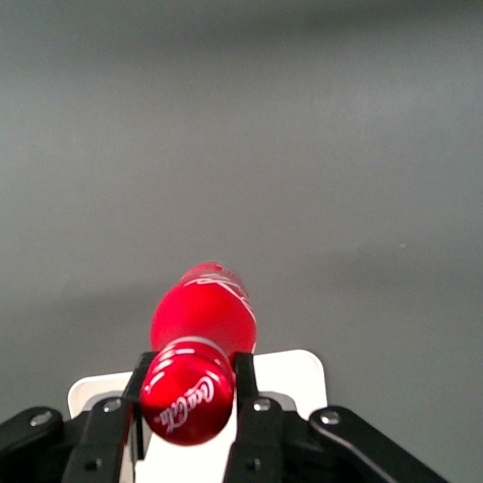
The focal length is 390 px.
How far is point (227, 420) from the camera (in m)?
0.12
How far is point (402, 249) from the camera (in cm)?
55.5
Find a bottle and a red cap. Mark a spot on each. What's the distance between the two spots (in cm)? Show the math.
Bottle: pixel (203, 324), depth ≈ 16.7 cm
Red cap: pixel (187, 390), depth ≈ 12.1 cm
Difference in the image plane ≈ 1.1 cm
Depth difference = 16.7 − 12.1 = 4.6 cm
Total distance = √(difference in the image plane² + depth difference²) = √(1.1² + 4.6²) = 4.7 cm
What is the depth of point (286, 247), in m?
0.55
